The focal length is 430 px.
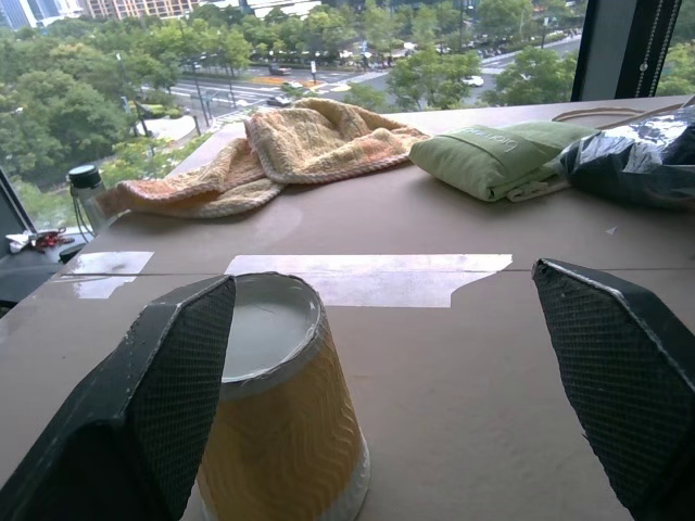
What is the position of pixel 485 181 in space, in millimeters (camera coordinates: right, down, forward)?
(120, -72, 377)

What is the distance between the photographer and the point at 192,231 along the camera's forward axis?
41.1 centimetres

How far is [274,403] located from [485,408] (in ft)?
0.394

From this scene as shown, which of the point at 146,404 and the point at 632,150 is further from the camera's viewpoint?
the point at 632,150

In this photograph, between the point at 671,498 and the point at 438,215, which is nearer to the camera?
the point at 671,498

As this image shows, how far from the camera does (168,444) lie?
0.065 m

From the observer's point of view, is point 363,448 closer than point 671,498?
No

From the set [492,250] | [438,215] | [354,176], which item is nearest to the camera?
[492,250]

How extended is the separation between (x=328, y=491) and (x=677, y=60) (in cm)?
95.7

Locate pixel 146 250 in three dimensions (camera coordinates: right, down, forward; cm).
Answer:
(-18.3, -1.2, 38.7)

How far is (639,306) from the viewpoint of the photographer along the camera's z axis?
69 mm

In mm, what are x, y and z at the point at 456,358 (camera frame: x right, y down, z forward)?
(60, 53, 238)

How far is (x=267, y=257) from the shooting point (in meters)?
0.363

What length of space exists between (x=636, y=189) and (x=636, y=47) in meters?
0.610

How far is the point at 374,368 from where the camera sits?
238mm

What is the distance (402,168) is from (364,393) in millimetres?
325

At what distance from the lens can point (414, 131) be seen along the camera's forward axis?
55.0 centimetres

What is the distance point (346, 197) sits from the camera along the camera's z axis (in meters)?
0.447

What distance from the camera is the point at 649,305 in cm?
6.9

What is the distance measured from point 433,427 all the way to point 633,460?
14.3 centimetres

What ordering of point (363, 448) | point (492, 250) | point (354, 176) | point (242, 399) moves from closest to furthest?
1. point (242, 399)
2. point (363, 448)
3. point (492, 250)
4. point (354, 176)

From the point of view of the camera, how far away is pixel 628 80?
792 millimetres

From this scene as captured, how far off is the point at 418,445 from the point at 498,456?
0.035 m
